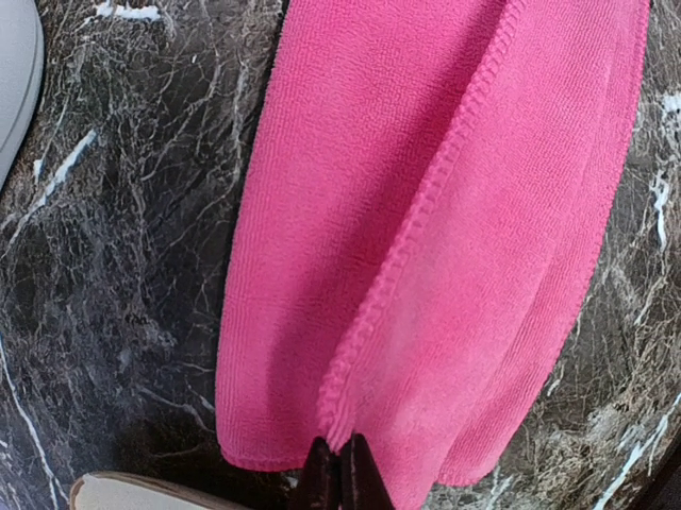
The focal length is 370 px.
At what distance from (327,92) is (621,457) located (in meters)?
0.223

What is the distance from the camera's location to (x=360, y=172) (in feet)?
0.377

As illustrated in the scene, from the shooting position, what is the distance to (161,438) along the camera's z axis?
0.493 feet

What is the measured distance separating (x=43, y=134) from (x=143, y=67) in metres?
0.063

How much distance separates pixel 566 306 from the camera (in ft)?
0.376

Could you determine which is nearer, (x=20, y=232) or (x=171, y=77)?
(x=171, y=77)

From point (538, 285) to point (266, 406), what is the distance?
4.30 inches

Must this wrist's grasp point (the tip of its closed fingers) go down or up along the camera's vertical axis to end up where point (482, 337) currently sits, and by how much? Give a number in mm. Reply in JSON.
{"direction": "up", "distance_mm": 26}

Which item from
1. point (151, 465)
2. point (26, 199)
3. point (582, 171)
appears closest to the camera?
point (582, 171)

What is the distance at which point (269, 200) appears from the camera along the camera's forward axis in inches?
4.61

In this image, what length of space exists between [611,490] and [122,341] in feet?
0.884

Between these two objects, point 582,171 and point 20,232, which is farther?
point 20,232

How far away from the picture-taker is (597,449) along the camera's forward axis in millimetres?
130

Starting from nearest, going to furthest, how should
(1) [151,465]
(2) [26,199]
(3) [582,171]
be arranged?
(3) [582,171]
(2) [26,199]
(1) [151,465]

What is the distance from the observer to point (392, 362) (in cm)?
11.2

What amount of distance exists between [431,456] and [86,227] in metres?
0.169

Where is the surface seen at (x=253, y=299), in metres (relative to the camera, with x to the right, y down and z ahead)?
(-0.027, 0.015, 0.124)

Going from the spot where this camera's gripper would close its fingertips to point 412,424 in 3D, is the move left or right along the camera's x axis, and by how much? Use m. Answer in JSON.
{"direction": "right", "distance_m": 0.026}

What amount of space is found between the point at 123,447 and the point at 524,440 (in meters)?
0.199

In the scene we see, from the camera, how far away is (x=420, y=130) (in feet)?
0.364

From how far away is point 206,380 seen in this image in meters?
0.140

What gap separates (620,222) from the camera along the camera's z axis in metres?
0.110

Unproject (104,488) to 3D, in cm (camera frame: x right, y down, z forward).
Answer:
(-11.5, 11.8, 13.4)

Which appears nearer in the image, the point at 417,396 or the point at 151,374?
the point at 417,396

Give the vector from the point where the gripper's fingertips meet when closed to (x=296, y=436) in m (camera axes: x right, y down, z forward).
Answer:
(-0.016, 0.017, 0.039)

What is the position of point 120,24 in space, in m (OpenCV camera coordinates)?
(-0.088, -0.096, 0.113)

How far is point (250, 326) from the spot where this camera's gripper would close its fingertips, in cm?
5.4
